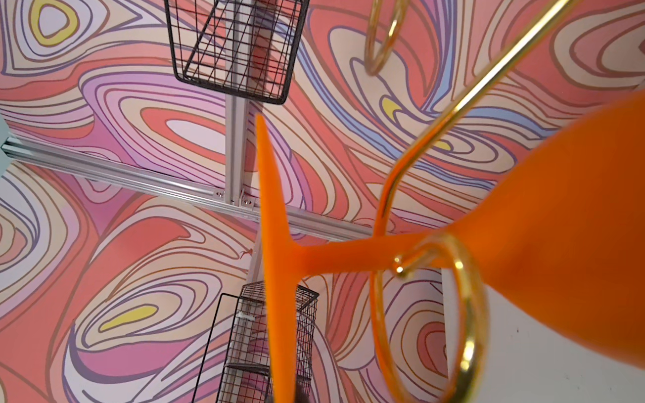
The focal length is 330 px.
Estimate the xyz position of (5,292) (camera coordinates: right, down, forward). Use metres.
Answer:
(-0.569, 0.153, 0.523)

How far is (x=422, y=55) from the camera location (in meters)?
0.449

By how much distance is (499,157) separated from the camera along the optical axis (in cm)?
55.6

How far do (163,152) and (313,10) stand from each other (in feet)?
1.309

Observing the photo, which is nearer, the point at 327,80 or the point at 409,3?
the point at 409,3

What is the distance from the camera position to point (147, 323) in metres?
0.564

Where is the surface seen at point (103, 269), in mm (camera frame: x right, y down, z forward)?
(-424, 122, 587)

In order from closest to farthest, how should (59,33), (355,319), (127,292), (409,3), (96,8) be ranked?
(409,3) < (96,8) < (59,33) < (127,292) < (355,319)

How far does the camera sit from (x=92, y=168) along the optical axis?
665 mm

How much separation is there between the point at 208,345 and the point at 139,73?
17.61 inches

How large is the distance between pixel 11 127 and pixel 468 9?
834 mm

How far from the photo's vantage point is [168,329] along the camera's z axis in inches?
22.40

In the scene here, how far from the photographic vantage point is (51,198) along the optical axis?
627 millimetres

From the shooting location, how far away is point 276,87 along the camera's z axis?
509 mm

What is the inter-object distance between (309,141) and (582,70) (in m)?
0.362

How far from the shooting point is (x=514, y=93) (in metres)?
0.473

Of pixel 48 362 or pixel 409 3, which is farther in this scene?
pixel 48 362

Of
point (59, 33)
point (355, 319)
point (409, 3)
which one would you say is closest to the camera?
point (409, 3)

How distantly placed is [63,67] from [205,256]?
38.9cm

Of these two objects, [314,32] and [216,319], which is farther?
[216,319]

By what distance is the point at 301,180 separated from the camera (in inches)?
26.04

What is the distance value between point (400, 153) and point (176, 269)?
0.467m

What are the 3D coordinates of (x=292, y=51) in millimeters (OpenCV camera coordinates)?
(-30, -126, 309)
